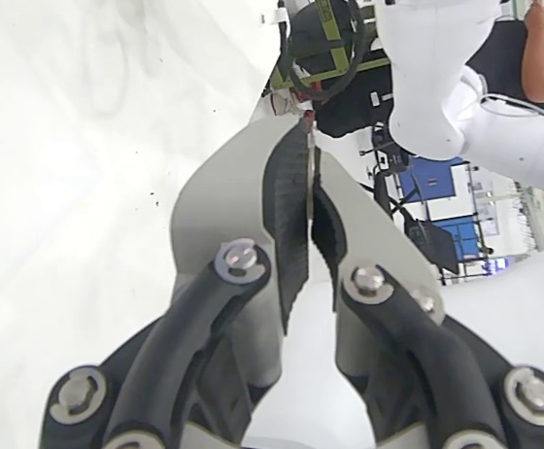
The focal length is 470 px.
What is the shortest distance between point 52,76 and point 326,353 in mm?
309

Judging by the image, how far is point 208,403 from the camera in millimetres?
84

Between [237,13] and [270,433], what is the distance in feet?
1.57

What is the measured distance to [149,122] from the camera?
1.269ft

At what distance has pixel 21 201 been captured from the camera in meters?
0.27

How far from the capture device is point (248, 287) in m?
0.09

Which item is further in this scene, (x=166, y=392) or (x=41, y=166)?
(x=41, y=166)

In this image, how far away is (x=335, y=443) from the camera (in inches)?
15.46

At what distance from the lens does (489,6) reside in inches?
12.71

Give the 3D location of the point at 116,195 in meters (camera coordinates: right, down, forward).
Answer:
(-0.111, -0.021, 0.342)

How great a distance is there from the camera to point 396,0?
332 millimetres

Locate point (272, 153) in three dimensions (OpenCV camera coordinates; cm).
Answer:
(0.0, -1.7, 11.1)

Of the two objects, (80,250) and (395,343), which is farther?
(80,250)

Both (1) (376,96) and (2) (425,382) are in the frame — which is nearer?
(2) (425,382)

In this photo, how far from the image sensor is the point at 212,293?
88 millimetres

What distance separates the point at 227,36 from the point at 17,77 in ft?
1.05

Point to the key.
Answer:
(310, 151)

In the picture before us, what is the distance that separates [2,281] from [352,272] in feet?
0.74
